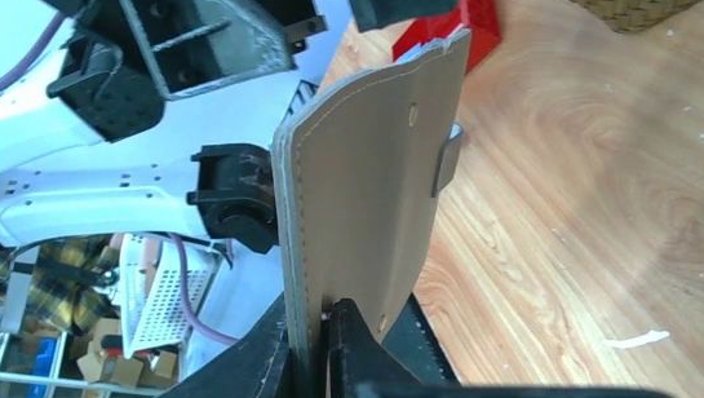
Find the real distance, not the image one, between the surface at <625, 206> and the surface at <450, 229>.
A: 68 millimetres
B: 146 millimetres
B
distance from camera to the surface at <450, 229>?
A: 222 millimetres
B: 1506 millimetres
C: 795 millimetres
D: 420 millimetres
D
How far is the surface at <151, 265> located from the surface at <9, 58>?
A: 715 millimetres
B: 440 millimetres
B
